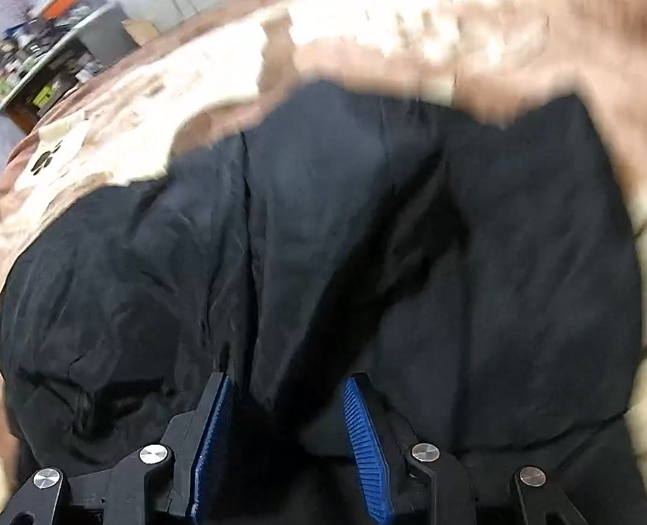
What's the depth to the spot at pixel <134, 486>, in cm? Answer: 5.5
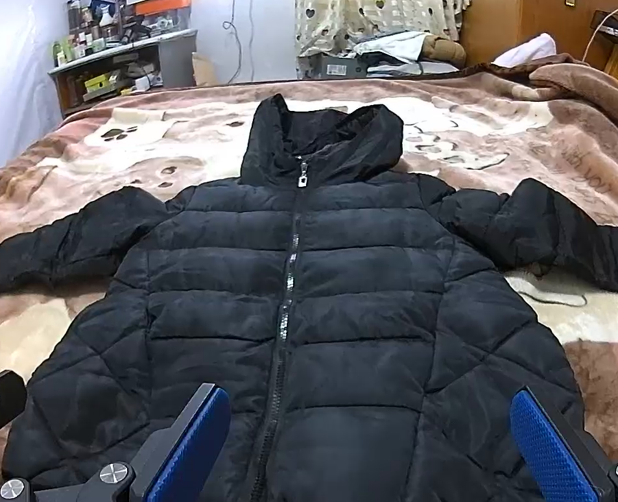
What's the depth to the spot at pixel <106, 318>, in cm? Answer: 38.4
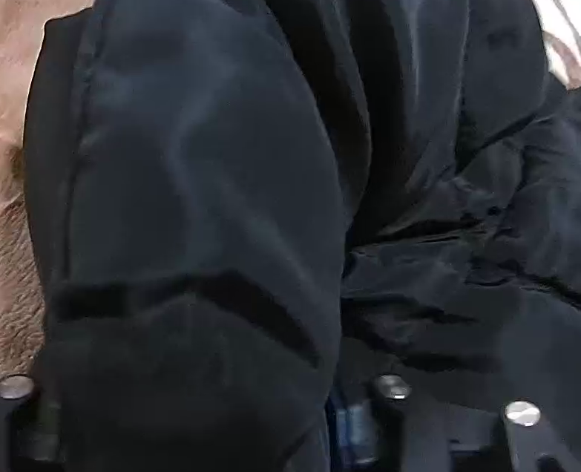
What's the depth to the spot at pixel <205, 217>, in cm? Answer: 8.1
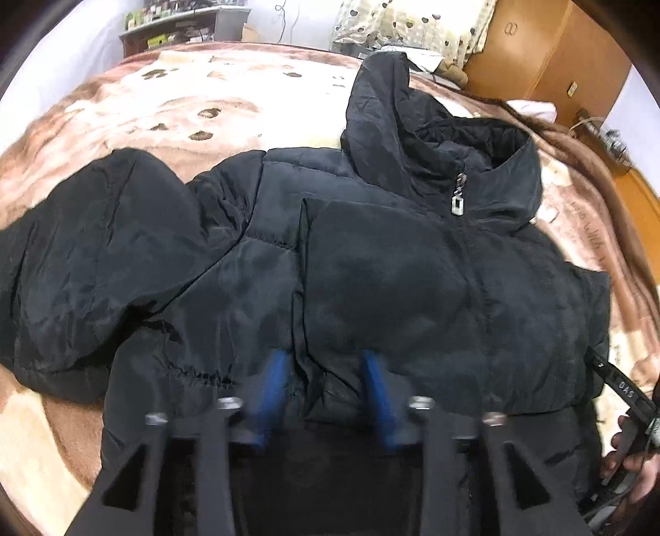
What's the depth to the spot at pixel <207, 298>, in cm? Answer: 11.0
